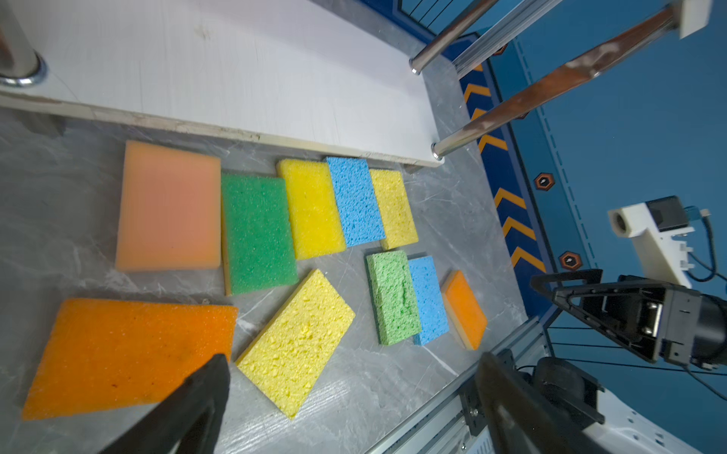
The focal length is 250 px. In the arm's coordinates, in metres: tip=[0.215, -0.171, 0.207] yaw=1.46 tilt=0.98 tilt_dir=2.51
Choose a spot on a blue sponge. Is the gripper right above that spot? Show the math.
Blue sponge: pixel (362, 224)
Where the gripper would land: (231, 341)
Gap right in the image ≈ 0.156 m
Gap up in the image ≈ 0.137 m
Image right, in the arm's axes = (cos(yaw), sin(yaw)) = (cos(1.46), sin(1.46)) = (0.111, 0.994)
Image up, in the arm's axes = (-sin(yaw), cos(yaw)) = (-0.994, 0.111)
Move = gap right × image right + gap up × image up = 0.156 × (0.111, 0.994) + 0.137 × (-0.994, 0.111) = (-0.119, 0.170) m
Goal = tip + move = (0.215, -0.171) + (-0.119, 0.170) = (0.096, -0.001) m
Length of the move = √((-0.119)² + 0.170²) = 0.208 m
Lined up (within 0.02 m)? 0.208 ≥ 0.02, so no
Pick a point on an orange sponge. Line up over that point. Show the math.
Orange sponge: pixel (125, 350)
Where the gripper would land: (231, 341)
Gap right in the image ≈ -0.072 m
Gap up in the image ≈ -0.003 m
Image right, in the arm's axes = (cos(yaw), sin(yaw)) = (cos(1.46), sin(1.46)) = (0.111, 0.994)
Image up, in the arm's axes = (-sin(yaw), cos(yaw)) = (-0.994, 0.111)
Move = gap right × image right + gap up × image up = -0.072 × (0.111, 0.994) + (-0.003) × (-0.994, 0.111) = (-0.005, -0.072) m
Goal = tip + move = (0.215, -0.171) + (-0.005, -0.072) = (0.210, -0.243) m
Length of the move = √((-0.005)² + (-0.072)²) = 0.072 m
Lined up before the move (within 0.02 m)? 0.072 ≥ 0.02, so no
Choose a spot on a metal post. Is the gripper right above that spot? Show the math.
Metal post: pixel (581, 70)
Where the gripper would land: (231, 341)
Gap right in the image ≈ 0.278 m
Gap up in the image ≈ 0.266 m
Image right, in the arm's axes = (cos(yaw), sin(yaw)) = (cos(1.46), sin(1.46)) = (0.111, 0.994)
Image up, in the arm's axes = (-sin(yaw), cos(yaw)) = (-0.994, 0.111)
Move = gap right × image right + gap up × image up = 0.278 × (0.111, 0.994) + 0.266 × (-0.994, 0.111) = (-0.234, 0.306) m
Goal = tip + move = (0.215, -0.171) + (-0.234, 0.306) = (-0.019, 0.135) m
Length of the move = √((-0.234)² + 0.306²) = 0.385 m
Lined up (within 0.02 m)? 0.385 ≥ 0.02, so no
